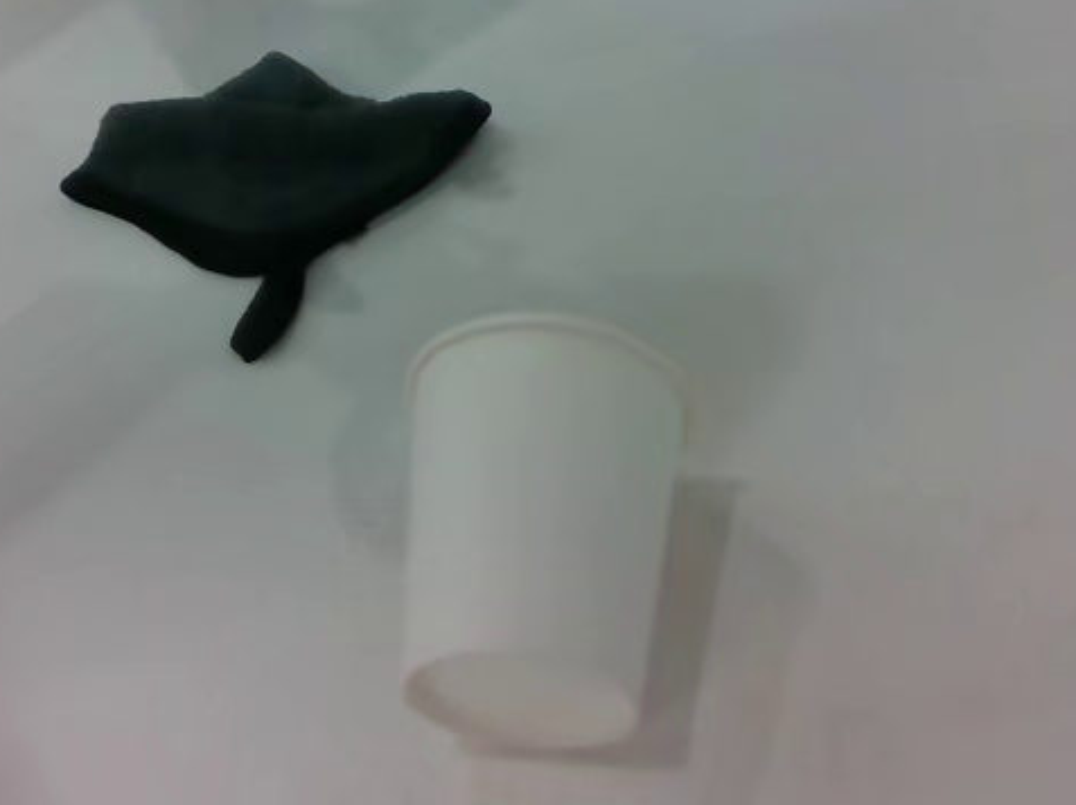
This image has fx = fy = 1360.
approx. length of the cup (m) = 0.102
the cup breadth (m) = 0.061
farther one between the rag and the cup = rag
